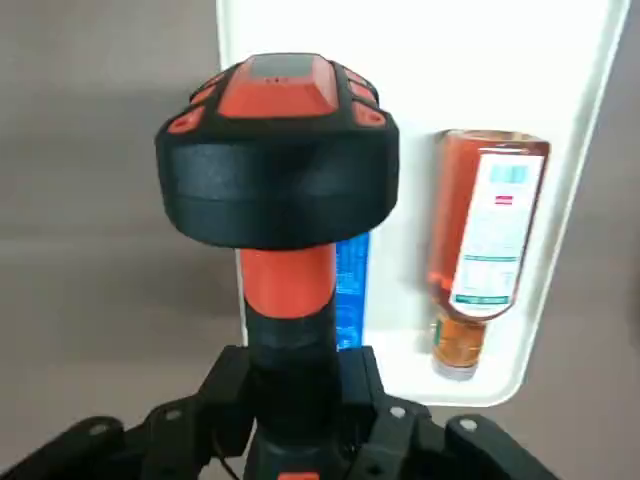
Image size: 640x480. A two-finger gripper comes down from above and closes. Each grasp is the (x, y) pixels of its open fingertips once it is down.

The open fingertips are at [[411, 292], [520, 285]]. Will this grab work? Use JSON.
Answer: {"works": true}

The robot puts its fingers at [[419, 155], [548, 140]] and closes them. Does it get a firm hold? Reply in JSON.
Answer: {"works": false, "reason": "off_balance"}

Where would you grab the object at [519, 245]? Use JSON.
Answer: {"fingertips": [[414, 259], [526, 267]]}

